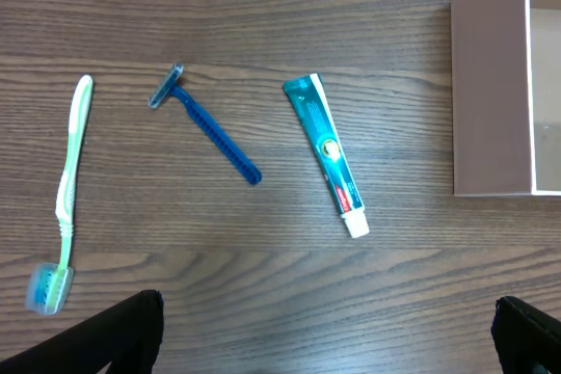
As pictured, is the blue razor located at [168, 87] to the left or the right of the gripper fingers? Left.
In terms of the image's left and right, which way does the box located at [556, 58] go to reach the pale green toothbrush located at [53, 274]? Left.
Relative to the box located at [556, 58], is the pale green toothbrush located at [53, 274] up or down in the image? Down.
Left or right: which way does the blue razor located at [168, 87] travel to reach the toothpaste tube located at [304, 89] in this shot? Right.
